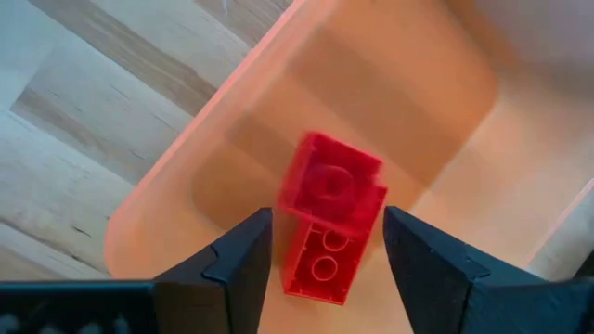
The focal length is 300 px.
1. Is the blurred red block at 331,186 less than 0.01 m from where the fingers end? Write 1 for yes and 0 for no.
0
